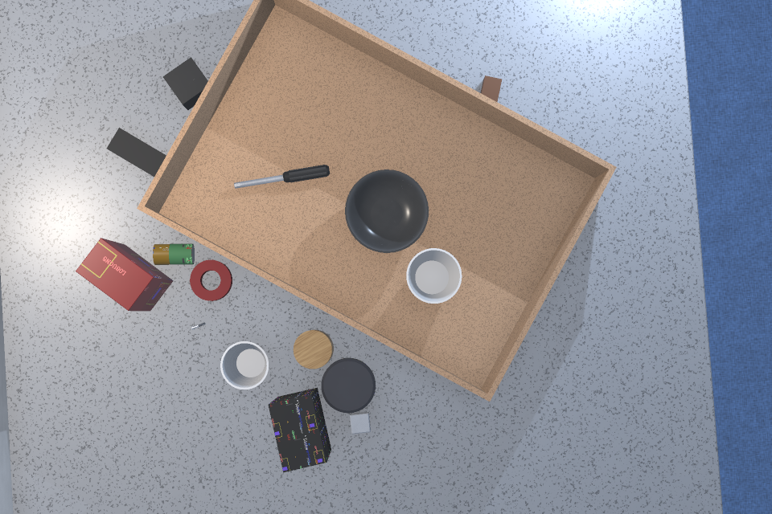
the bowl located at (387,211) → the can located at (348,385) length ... 0.9 ft
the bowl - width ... 0.4 ft
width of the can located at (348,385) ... 0.3 ft
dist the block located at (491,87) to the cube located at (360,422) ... 1.9 ft
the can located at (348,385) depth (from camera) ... 6.1 ft
